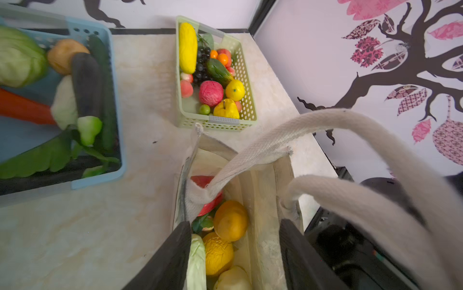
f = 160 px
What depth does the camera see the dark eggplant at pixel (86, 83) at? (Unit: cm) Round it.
26 centimeters
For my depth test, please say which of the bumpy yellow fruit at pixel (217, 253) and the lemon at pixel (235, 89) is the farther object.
the lemon
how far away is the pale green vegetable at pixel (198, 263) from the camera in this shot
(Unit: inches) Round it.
10 inches
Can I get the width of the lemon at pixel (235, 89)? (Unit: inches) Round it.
2 inches
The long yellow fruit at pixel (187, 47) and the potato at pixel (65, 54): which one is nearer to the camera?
the potato
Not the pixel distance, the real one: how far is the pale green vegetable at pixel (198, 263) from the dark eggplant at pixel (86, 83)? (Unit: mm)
320 millimeters
